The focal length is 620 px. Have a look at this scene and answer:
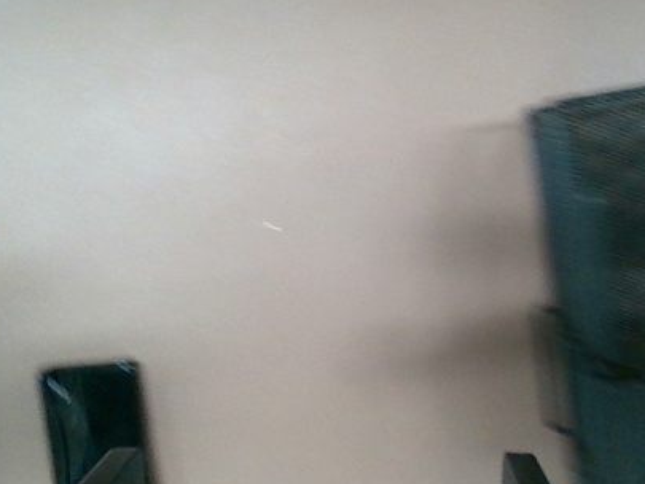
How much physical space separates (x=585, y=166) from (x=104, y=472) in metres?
0.36

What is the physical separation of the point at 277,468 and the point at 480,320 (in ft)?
0.60

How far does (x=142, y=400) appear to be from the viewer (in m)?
0.46

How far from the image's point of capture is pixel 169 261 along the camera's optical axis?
0.45 metres

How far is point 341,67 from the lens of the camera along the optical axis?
1.361 feet

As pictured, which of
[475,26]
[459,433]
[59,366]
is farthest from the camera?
[59,366]

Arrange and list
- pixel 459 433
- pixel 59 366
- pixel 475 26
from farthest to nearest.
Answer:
pixel 59 366 > pixel 459 433 > pixel 475 26

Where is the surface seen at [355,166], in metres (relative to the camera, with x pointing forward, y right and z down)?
(0.421, 0.023, -0.052)

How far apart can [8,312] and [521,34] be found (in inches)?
16.20

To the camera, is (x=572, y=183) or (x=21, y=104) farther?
(x=21, y=104)

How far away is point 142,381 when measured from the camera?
1.505ft

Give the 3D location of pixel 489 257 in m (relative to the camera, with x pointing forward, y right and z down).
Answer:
(0.418, 0.115, 0.010)

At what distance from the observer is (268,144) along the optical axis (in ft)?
1.40

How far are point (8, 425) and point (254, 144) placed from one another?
11.10 inches

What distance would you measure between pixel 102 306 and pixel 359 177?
207mm

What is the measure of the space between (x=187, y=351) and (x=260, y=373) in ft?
0.18

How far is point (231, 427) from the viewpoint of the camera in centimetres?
45.5

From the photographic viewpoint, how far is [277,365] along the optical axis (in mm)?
445

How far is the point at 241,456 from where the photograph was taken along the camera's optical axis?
457mm

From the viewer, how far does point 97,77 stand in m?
0.43

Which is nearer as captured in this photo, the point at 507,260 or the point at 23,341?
the point at 507,260

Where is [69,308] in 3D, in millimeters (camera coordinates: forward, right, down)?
(458, -182, 48)
